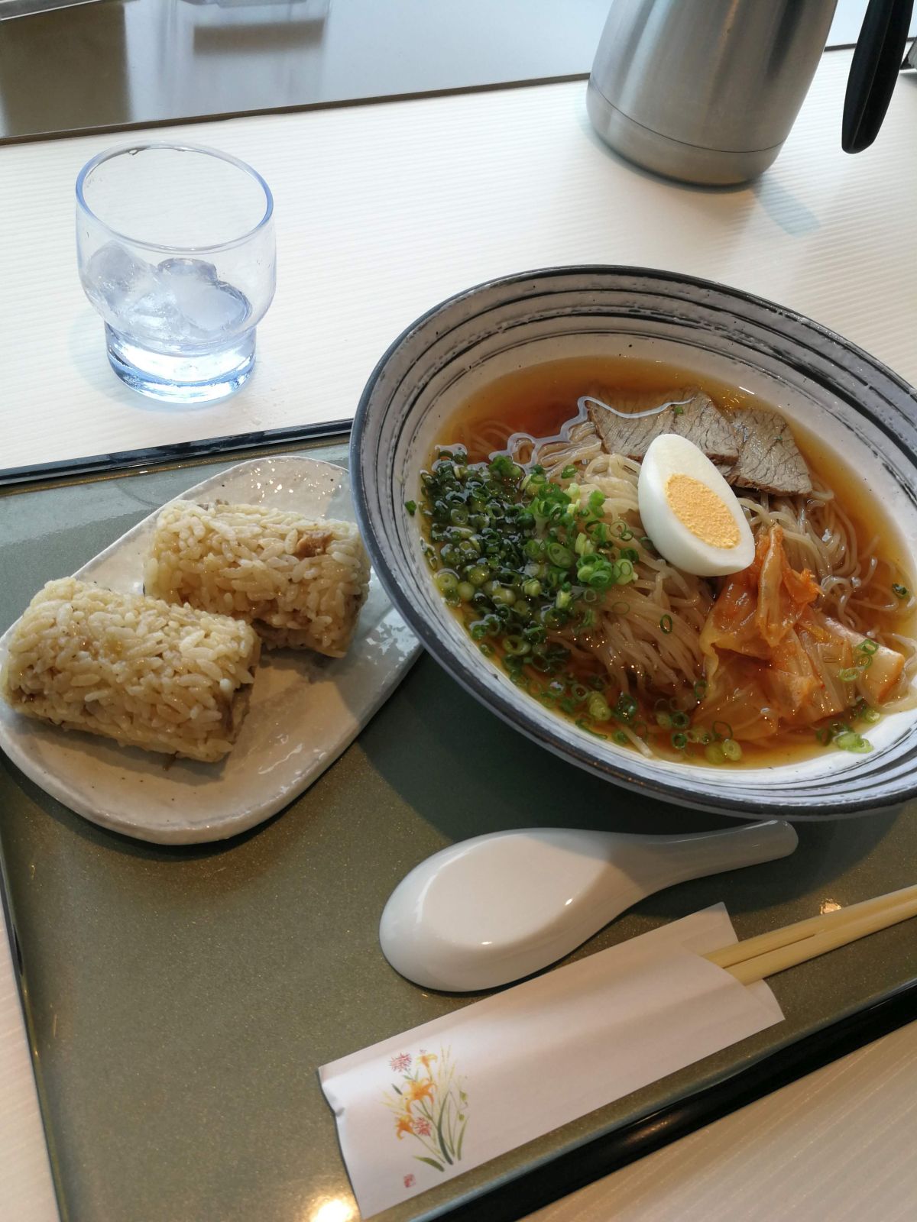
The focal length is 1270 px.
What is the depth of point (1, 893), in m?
0.350
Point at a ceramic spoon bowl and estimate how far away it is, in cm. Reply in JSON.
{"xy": [544, 897], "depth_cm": 36.0}
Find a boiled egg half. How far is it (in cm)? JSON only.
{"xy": [691, 510], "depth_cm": 43.7}
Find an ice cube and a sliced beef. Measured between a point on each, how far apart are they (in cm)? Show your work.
Ice cube: at (205, 299), depth ≈ 47.1 cm
Sliced beef: at (670, 419), depth ≈ 48.0 cm
Gap in the image plane ≈ 17.9 cm
Depth gap = 48.0 − 47.1 = 0.9 cm
Total distance = √(gap in the image plane² + depth gap²) = √(17.9² + 0.9²) = 17.9 cm
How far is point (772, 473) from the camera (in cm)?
47.1
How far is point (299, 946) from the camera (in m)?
0.356
